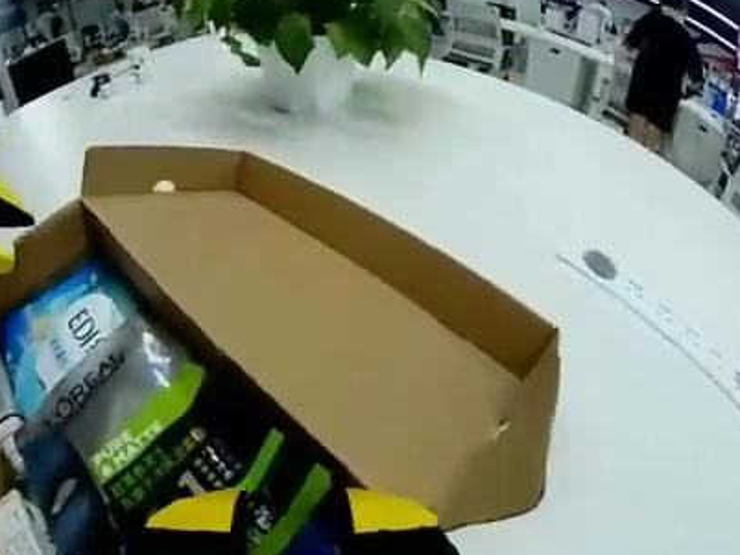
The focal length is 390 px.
From where the camera is, is the light-blue soft pack near <59, 336> the more distant one compared to the green-and-black pouch near <185, 448>? (yes/no)
Yes.
Is it the case that point <76, 188> is closer to the camera than point <190, 286>? (yes/no)
No.
Please compare point <419, 292> and point <390, 375> and say which is nearer to the camera.
Point <390, 375>.
Depth to point <488, 406>, please. A rough figure will do. Say it as you would aloud.
Eighteen centimetres.
